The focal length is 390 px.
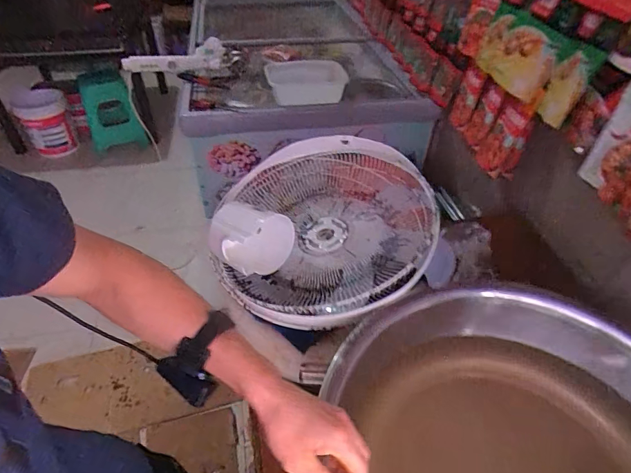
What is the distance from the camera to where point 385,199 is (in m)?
0.842

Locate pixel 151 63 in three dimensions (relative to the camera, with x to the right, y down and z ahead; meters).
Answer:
(-0.635, -0.670, 1.514)

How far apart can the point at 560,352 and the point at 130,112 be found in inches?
102.78

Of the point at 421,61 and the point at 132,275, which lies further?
the point at 421,61

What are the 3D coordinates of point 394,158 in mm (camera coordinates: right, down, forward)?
(174, -172, 864)

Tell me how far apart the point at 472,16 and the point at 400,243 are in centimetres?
85.2

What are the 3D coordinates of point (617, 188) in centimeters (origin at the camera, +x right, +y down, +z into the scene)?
(56.7, -9.0, 74.1)

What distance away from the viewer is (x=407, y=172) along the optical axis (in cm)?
85.4

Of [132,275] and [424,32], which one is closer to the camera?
[132,275]

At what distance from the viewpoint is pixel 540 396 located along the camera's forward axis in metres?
0.692

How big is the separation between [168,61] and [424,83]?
3.297 feet

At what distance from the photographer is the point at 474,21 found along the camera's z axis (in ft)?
3.898

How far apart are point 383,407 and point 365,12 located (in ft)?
7.146

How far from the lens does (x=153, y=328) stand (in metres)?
0.434

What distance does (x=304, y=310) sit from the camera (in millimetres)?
642

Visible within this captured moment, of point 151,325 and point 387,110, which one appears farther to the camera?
point 387,110

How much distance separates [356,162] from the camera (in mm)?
917

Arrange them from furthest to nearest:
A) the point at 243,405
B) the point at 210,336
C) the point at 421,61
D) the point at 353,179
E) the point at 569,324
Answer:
1. the point at 421,61
2. the point at 243,405
3. the point at 353,179
4. the point at 569,324
5. the point at 210,336

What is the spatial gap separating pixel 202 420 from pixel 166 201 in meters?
0.955

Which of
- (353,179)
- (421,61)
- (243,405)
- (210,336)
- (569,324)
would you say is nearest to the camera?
(210,336)

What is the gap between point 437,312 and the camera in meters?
0.735

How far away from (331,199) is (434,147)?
71.1cm

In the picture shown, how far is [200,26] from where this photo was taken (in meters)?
2.060
